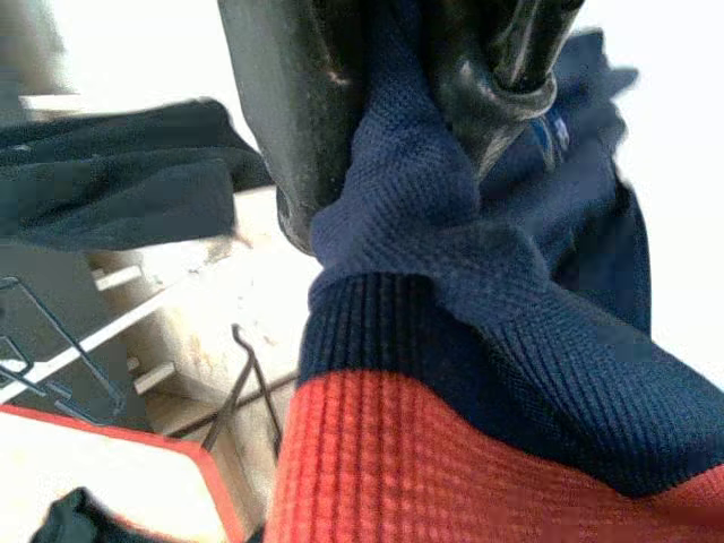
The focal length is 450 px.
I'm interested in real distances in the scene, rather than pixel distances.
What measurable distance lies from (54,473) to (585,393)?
35.61 inches

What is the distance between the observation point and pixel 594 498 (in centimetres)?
6.6

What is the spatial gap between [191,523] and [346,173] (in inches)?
24.56

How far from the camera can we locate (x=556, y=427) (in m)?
0.067

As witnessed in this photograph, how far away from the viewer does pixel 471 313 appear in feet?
0.204

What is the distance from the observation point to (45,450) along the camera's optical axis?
28.16 inches

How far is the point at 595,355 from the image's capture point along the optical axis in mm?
64

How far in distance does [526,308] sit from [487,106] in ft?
0.091

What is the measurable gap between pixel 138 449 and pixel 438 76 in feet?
2.063

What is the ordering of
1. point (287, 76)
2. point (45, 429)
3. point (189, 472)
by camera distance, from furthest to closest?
point (45, 429) → point (189, 472) → point (287, 76)

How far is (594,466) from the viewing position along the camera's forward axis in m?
0.068

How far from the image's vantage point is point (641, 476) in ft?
0.218

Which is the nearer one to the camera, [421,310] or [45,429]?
[421,310]

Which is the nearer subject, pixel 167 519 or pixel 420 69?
pixel 420 69

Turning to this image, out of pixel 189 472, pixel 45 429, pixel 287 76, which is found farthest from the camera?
pixel 45 429

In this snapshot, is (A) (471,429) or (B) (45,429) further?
(B) (45,429)

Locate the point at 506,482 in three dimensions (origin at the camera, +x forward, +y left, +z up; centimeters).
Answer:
(6.2, -2.0, -2.8)

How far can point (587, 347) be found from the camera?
6.4cm

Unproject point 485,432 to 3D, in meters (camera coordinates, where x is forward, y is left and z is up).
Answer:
(0.063, -0.017, -0.022)

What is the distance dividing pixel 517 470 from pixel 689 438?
0.087ft

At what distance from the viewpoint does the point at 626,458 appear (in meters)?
0.065

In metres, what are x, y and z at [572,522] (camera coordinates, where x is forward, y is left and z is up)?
(0.062, -0.029, -0.034)
